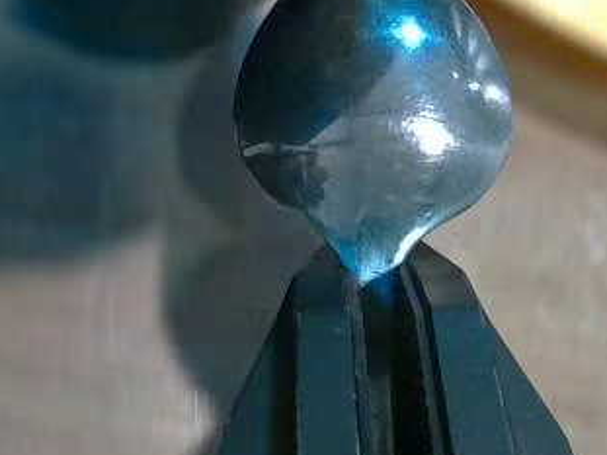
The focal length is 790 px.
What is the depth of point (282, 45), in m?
0.115
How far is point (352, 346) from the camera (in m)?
0.081
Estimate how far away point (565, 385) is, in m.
0.133
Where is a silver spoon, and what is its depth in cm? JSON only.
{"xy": [377, 116], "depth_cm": 10.4}
